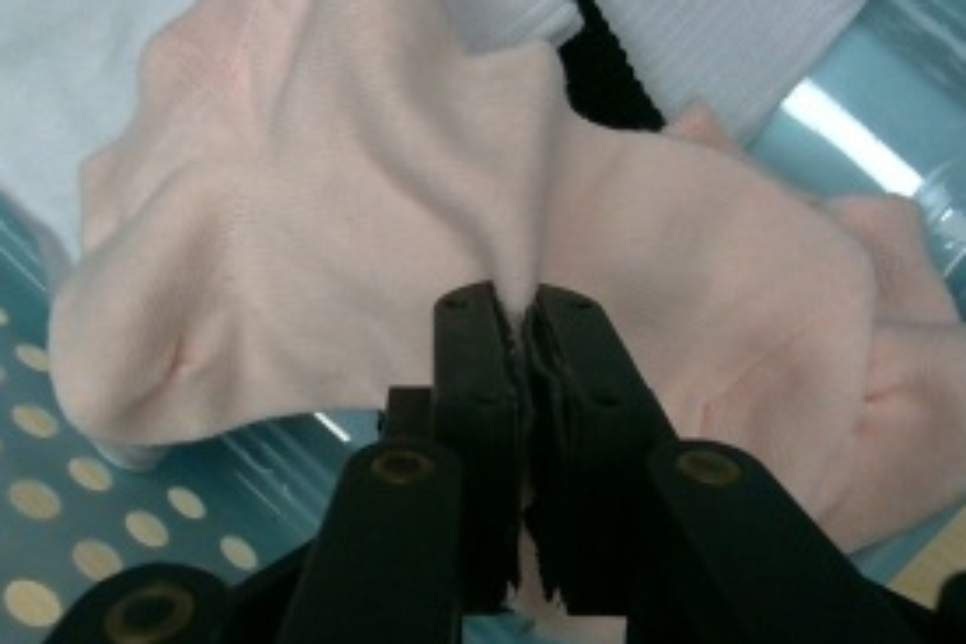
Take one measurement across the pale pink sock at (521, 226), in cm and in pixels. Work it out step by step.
True size ≈ 15.7 cm
Endpoints: (87, 164), (943, 287)
Apparent size = √((943 − 87)² + (287 − 164)²) = 865 px
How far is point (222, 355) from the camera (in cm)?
13.8
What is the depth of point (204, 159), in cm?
13.2
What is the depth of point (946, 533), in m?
0.160
